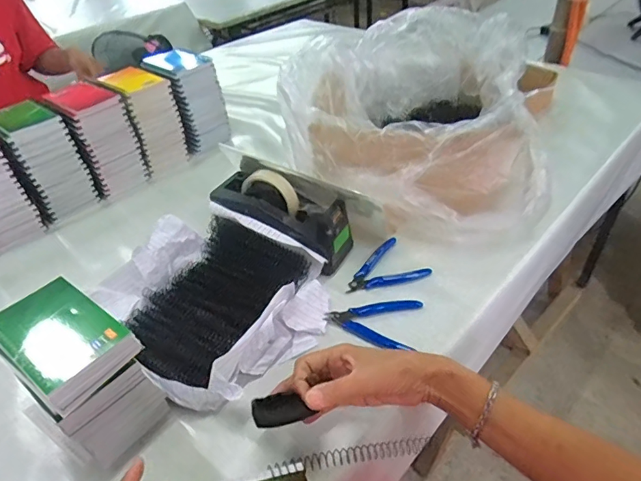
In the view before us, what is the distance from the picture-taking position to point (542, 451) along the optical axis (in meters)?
0.393

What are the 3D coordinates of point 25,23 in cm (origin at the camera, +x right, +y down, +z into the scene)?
(-71.0, -52.0, 110.6)

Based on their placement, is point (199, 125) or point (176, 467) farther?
point (199, 125)

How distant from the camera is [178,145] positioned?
903mm

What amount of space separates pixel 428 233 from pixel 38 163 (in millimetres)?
624

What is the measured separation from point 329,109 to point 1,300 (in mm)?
545

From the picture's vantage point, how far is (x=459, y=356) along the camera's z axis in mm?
569

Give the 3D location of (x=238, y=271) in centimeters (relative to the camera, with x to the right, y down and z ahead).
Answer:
(-11.5, 4.3, 64.3)

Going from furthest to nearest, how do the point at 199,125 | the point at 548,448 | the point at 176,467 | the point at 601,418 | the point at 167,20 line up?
1. the point at 167,20
2. the point at 601,418
3. the point at 199,125
4. the point at 176,467
5. the point at 548,448

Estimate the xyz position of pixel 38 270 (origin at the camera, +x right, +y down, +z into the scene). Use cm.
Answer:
(-42.7, 4.6, 69.6)

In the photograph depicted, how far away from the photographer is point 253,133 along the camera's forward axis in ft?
3.224

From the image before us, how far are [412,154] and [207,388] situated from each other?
1.238ft

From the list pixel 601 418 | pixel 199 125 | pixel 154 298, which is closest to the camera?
pixel 154 298

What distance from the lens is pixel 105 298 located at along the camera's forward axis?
0.602 m

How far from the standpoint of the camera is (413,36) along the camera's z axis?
2.505 feet

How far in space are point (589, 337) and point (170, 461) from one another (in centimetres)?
139.1

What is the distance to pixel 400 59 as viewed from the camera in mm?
801

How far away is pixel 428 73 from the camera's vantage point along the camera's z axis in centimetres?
79.3

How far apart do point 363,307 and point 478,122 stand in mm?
282

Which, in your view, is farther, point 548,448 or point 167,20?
point 167,20

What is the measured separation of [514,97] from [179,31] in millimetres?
1761

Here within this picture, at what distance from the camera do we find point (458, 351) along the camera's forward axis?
22.43 inches

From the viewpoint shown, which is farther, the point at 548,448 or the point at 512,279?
the point at 512,279
